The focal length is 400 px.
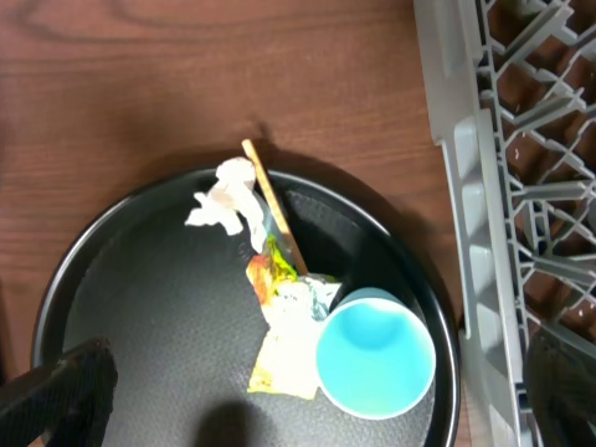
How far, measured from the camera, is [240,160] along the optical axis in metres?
0.31

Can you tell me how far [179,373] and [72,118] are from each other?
24.6 cm

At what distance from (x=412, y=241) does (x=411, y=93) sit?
12.1 centimetres

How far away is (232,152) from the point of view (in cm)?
34.8

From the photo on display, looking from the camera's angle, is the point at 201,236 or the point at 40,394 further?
the point at 201,236

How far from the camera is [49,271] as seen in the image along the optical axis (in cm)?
37.8

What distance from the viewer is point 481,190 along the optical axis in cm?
25.4

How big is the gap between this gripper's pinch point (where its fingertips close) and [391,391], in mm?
196

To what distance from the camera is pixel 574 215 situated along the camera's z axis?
29.0cm

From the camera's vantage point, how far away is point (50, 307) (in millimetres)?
356

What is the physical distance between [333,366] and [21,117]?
35.2 cm

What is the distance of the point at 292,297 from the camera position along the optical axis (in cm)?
30.3

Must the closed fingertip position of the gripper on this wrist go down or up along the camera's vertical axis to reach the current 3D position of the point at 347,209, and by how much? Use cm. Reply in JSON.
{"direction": "up", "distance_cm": 4.6}

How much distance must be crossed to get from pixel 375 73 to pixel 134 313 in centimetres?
29.2

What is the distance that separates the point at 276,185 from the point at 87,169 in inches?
6.90

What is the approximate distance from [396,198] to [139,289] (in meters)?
0.24

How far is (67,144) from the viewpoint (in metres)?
0.37

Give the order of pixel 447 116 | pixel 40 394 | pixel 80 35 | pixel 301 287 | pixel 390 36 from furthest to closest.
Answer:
pixel 80 35
pixel 390 36
pixel 301 287
pixel 447 116
pixel 40 394

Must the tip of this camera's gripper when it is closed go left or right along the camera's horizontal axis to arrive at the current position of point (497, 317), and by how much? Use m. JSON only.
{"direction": "right", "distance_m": 0.126}

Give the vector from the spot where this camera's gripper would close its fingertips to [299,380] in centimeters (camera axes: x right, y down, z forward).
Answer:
(-0.3, 8.9, 22.1)

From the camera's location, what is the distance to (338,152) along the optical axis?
335mm

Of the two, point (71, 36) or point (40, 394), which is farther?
point (71, 36)

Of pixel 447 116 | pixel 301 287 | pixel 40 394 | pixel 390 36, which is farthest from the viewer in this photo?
pixel 390 36

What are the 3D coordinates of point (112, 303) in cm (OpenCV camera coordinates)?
(-16.4, 7.1, 36.6)

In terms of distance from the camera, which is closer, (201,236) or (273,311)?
(273,311)

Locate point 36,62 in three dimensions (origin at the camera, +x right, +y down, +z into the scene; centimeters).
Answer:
(-23.5, -14.5, 37.2)

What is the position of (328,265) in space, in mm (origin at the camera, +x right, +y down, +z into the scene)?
(26, 35, 336)
